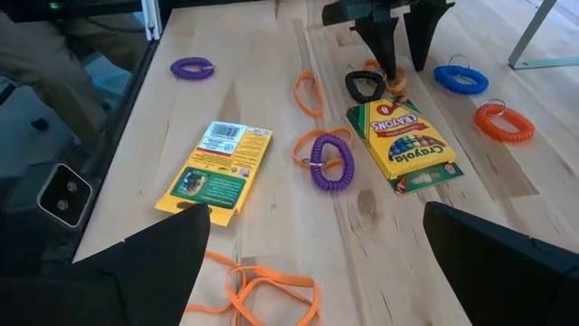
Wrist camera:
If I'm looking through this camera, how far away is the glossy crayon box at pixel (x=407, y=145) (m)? 0.285 m
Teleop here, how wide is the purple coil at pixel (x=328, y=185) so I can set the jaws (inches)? 1.6 in
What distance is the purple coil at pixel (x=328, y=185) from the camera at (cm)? 26.5 cm
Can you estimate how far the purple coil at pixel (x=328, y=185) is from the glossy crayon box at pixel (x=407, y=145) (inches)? 3.5 in
